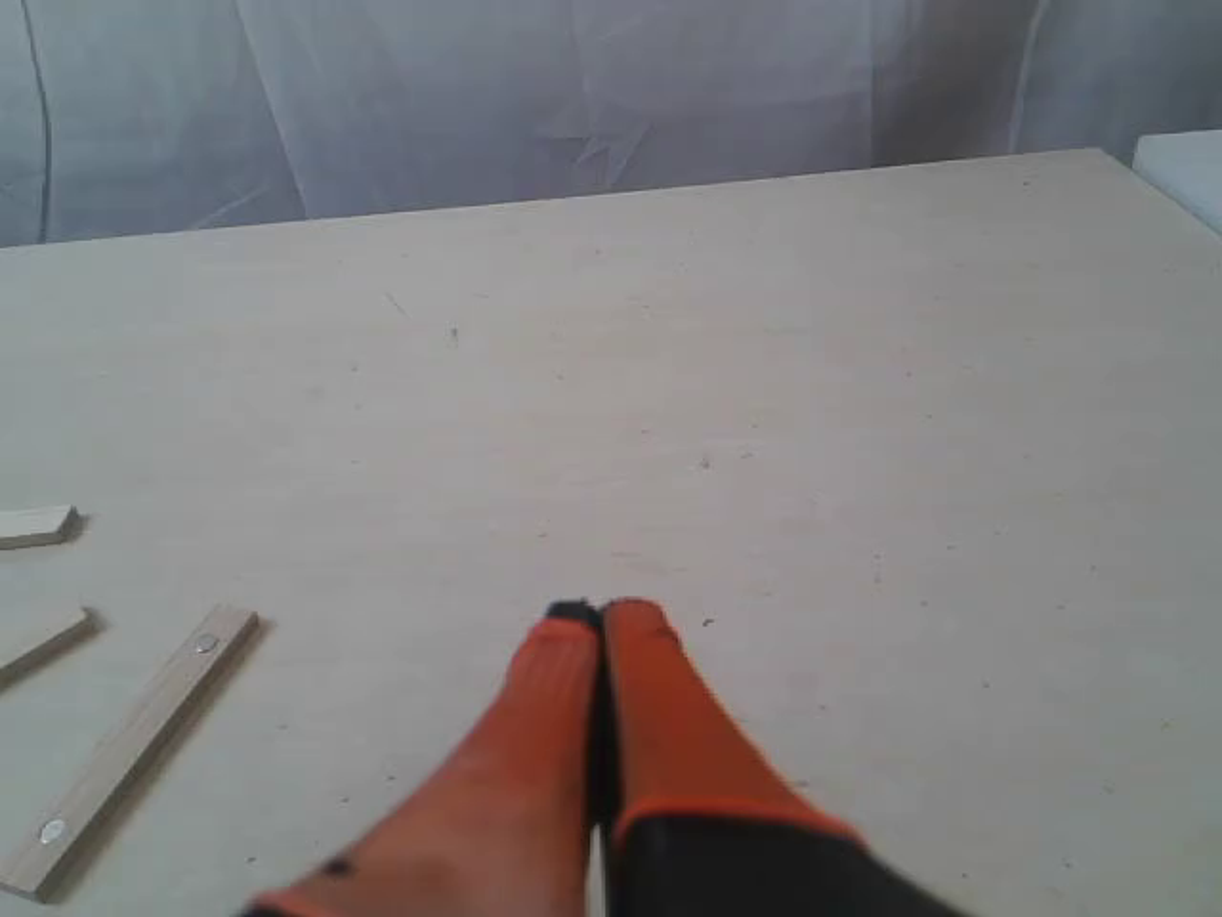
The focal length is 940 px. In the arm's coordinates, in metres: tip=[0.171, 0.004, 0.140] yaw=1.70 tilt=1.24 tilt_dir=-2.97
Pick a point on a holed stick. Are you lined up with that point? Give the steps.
Holed stick: pixel (130, 747)
Spot straight below the gripper: below the picture
Error right in the picture ≈ -0.179 m
Error up in the picture ≈ 0.105 m
Picture right, in the arm's axes = (cos(yaw), sin(yaw)) = (cos(1.70), sin(1.70)) = (-0.129, 0.992)
Picture up, in the arm's axes = (-sin(yaw), cos(yaw)) = (-0.992, -0.129)
Move = error right * picture right + error up * picture up = -0.179 * (-0.129, 0.992) + 0.105 * (-0.992, -0.129) = (-0.081, -0.191) m
Goal = tip + move = (0.171, 0.004) + (-0.081, -0.191) = (0.090, -0.187) m
Distance to move = sqrt((-0.081)^2 + (-0.191)^2) = 0.207 m
Lined up (within 0.02 m)? 0.207 >= 0.02, so no
